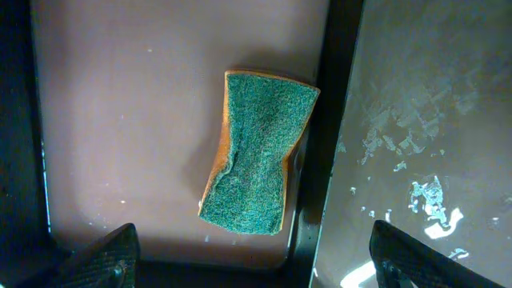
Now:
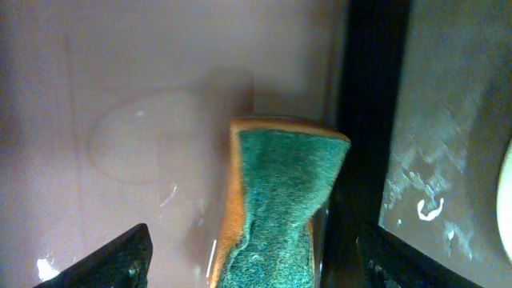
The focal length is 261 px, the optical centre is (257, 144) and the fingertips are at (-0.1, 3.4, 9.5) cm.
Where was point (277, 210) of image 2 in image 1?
[254, 142]
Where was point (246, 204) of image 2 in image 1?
[231, 135]
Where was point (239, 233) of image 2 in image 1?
[225, 160]
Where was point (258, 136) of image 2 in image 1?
[243, 78]
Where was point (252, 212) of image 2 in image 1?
[236, 144]
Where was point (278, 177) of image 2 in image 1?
[256, 114]
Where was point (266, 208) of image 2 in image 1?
[247, 140]
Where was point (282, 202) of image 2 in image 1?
[258, 135]
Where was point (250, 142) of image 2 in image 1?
[235, 82]
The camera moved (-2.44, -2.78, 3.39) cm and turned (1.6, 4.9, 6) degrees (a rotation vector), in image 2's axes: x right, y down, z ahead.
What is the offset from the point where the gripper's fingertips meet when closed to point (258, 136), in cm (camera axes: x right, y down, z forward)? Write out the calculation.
Match in image 1: (243, 78)
Lens distortion: small
Corrected for the turn = (243, 78) rotated by (-1.6, -4.9, -6) degrees = (214, 88)
Disparity in y = 88 - 136 = -48 px
Pixels from centre = 88 - 144 = -56 px
Depth = (focal length × move down - pixels from centre × move ahead) / disparity = (261 × (-2.78) - (-56) × 3.39) / (-48) = (-725.58 - (-189.84)) / (-48) = -535.74 / (-48) = 11.2 cm
Right of the camera = (x - centre x) × depth / focal length = (258 - 257) × 11.2 / 261 = 0.0 cm
Down from the camera = (y - centre y) × depth / focal length = (136 - 144) × 11.2 / 261 = -0.3 cm
Offset = (right, down, depth) - fingertips = (0.0, -0.3, 11.2) - (-0.1, 3.4, 9.5) = (0.1, -3.7, 1.7) cm
Between the fingers? no
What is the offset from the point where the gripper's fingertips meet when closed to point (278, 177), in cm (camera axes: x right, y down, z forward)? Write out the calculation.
Match in image 1: (256, 114)
Lens distortion: small
Corrected for the turn = (256, 114) rotated by (-1.6, -4.9, -6) degrees = (231, 123)
Disparity in y = 123 - 177 = -54 px
Pixels from centre = 123 - 144 = -21 px
Depth = (focal length × move down - pixels from centre × move ahead) / disparity = (261 × (-2.78) - (-21) × 3.39) / (-54) = (-725.58 - (-71.19)) / (-54) = -654.39 / (-54) = 12.1 cm
Right of the camera = (x - centre x) × depth / focal length = (278 - 257) × 12.1 / 261 = 1.0 cm
Down from the camera = (y - centre y) × depth / focal length = (177 - 144) × 12.1 / 261 = 1.5 cm
Offset = (right, down, depth) - fingertips = (1.0, 1.5, 12.1) - (-0.1, 3.4, 9.5) = (1.1, -1.9, 2.6) cm
Between the fingers? no
